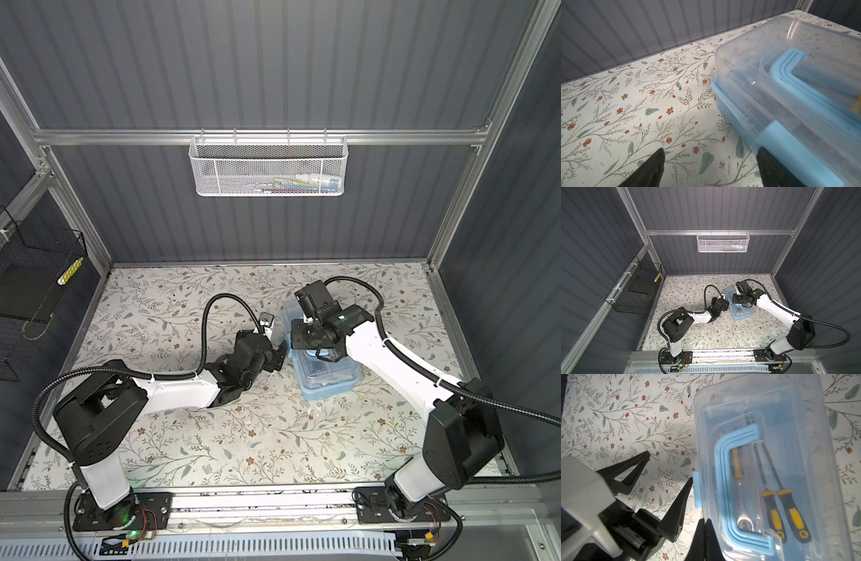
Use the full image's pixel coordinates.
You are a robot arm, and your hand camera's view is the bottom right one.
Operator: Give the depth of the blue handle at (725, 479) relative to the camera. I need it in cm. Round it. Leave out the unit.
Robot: 12
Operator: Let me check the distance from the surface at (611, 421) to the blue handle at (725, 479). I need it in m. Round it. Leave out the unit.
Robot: 0.43
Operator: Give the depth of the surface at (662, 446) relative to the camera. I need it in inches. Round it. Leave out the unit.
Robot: 11
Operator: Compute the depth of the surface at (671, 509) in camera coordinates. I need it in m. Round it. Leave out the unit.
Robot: 0.13
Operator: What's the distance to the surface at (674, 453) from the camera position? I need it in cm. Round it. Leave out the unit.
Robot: 28
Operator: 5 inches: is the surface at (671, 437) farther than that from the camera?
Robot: yes
